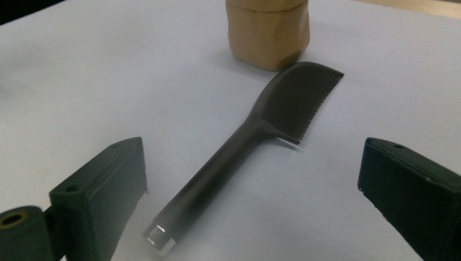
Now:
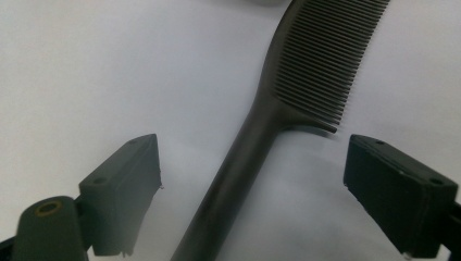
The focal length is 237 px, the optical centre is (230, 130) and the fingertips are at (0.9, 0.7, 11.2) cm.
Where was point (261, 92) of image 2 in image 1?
[252, 114]
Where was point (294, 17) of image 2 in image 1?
[279, 80]
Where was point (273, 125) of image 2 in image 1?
[255, 136]
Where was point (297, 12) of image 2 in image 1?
[281, 77]
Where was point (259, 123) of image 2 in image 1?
[245, 134]
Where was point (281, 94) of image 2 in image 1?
[266, 116]
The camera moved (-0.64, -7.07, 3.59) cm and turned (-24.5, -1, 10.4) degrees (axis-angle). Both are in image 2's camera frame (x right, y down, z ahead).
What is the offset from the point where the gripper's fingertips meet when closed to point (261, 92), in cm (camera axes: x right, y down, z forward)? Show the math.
In image 1: (252, 114)
Lens distortion: small
Corrected for the turn = (252, 114) rotated by (24.5, 1, -10.4) degrees = (246, -2)
Disparity in y = -2 − 92 = -94 px
Pixels from centre = -2 − 130 = -132 px
Depth = (focal length × move down − pixels from centre × move ahead) ÷ disparity = (237 × (-7.07) − (-132) × 3.59) ÷ (-94) = (-1675.59 − (-473.88)) ÷ (-94) = -1201.71 ÷ (-94) = 12.8 cm
Right of the camera = (x − centre x) × depth ÷ focal length = (261 − 230) × 12.8 ÷ 237 = 1.7 cm
Down from the camera = (y − centre y) × depth ÷ focal length = (92 − 130) × 12.8 ÷ 237 = -2.1 cm
From the fingertips = (right, down, depth) − fingertips = (1.7, -2.1, 12.8) − (0.9, 0.7, 11.2) = (0.8, -2.8, 1.6) cm
Between the fingers? no
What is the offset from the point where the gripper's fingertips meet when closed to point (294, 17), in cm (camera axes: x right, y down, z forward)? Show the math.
In image 1: (279, 80)
Lens distortion: small
Corrected for the turn = (279, 80) rotated by (24.5, 1, -10.4) degrees = (272, -56)
Disparity in y = -56 − 17 = -73 px
Pixels from centre = -56 − 130 = -186 px
Depth = (focal length × move down − pixels from centre × move ahead) ÷ disparity = (237 × (-7.07) − (-186) × 3.59) ÷ (-73) = (-1675.59 − (-667.74)) ÷ (-73) = -1007.85 ÷ (-73) = 13.8 cm
Right of the camera = (x − centre x) × depth ÷ focal length = (294 − 230) × 13.8 ÷ 237 = 3.7 cm
Down from the camera = (y − centre y) × depth ÷ focal length = (17 − 130) × 13.8 ÷ 237 = -6.6 cm
From the fingertips = (right, down, depth) − fingertips = (3.7, -6.6, 13.8) − (0.9, 0.7, 11.2) = (2.8, -7.3, 2.6) cm
Between the fingers? no
